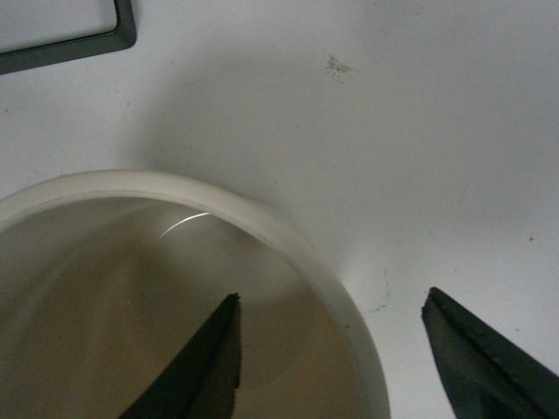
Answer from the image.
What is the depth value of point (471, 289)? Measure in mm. 147 mm
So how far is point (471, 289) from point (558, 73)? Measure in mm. 90 mm
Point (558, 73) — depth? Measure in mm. 143 mm
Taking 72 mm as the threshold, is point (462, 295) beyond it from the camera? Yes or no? yes
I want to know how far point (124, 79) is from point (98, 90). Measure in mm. 12 mm
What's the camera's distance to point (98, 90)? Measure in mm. 153 mm
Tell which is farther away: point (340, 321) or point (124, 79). point (124, 79)
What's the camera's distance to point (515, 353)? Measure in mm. 73 mm
